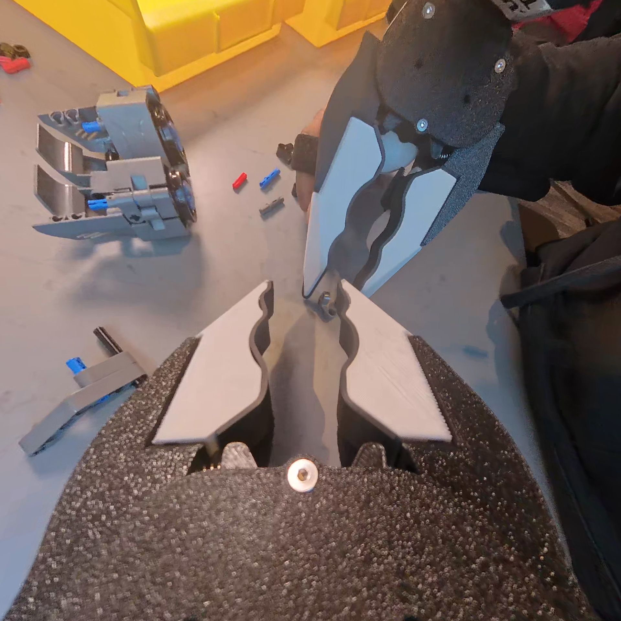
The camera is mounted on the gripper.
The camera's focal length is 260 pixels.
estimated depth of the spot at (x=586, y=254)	22.0cm
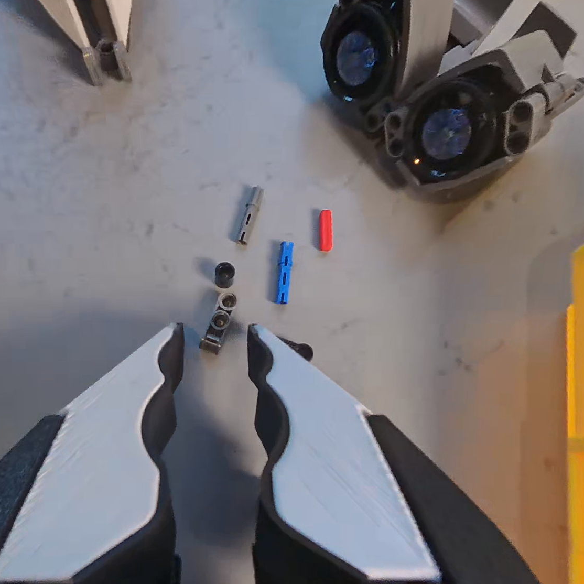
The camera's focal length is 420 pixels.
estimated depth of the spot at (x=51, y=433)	7.7cm
